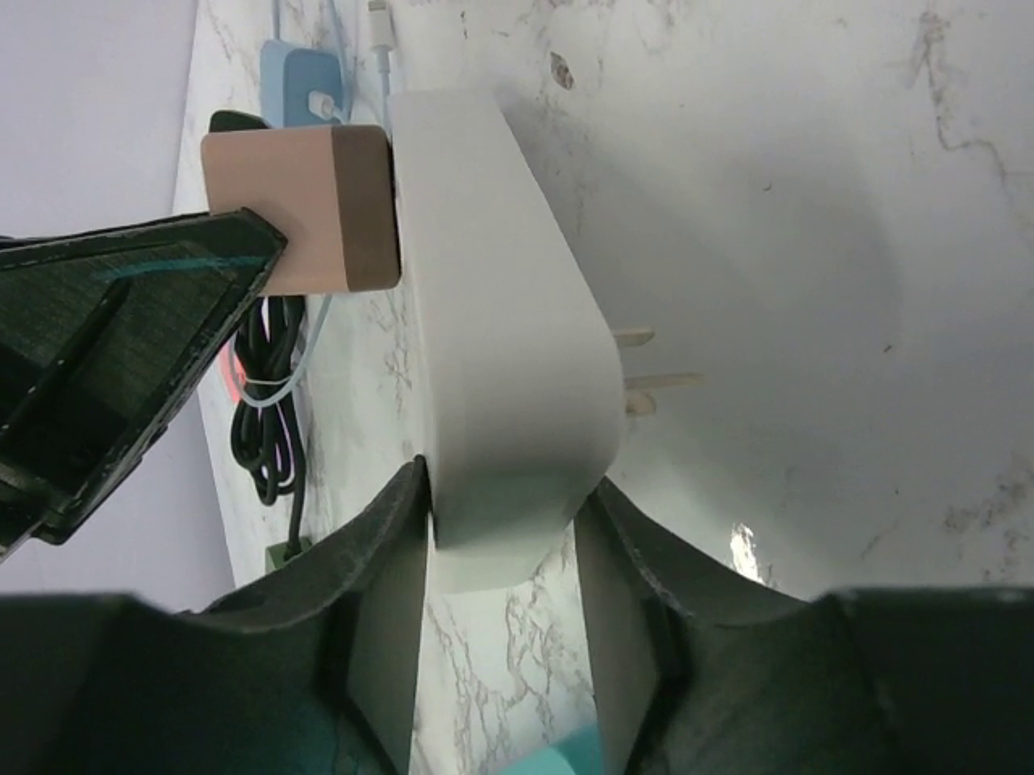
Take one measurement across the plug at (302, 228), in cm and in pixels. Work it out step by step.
Actual size ~ 4.0 cm
Endpoints: (293, 128), (308, 294)
Apparent size = sqrt((308 - 293)**2 + (294 - 128)**2) = 167 px
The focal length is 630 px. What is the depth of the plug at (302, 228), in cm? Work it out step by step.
Depth = focal length * actual size / apparent size = 630 * 4.0 / 167 = 15.1 cm
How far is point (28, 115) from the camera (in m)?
0.604
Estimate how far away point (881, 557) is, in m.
0.114
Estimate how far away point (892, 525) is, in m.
0.112
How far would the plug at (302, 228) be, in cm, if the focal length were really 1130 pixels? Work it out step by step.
Depth = focal length * actual size / apparent size = 1130 * 4.0 / 167 = 27.1 cm
